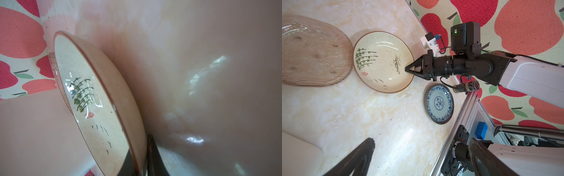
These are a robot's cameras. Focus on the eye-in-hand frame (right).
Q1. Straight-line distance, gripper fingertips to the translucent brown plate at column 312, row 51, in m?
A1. about 0.31 meters

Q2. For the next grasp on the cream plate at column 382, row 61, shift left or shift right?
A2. left

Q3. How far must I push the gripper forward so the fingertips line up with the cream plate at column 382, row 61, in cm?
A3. about 25 centimeters

